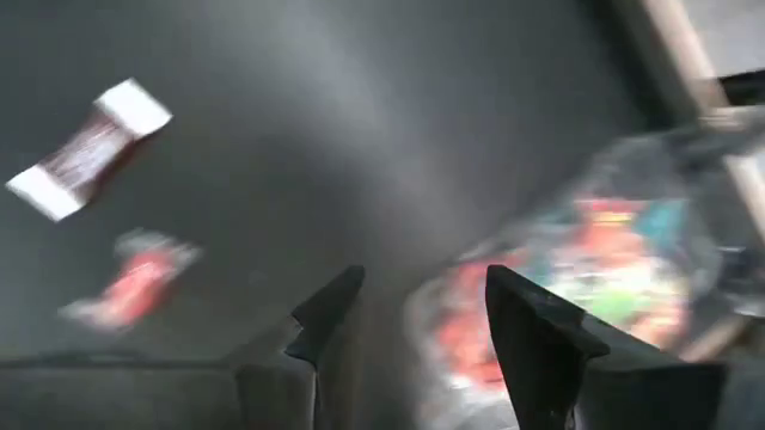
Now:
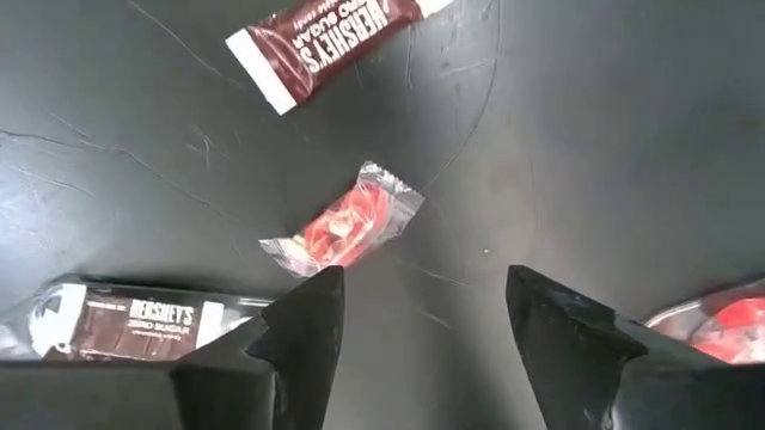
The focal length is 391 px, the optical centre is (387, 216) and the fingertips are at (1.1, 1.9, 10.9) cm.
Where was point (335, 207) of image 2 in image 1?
[127, 269]
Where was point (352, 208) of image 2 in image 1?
[145, 265]
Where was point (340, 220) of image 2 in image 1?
[141, 274]
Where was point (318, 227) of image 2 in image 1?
[122, 284]
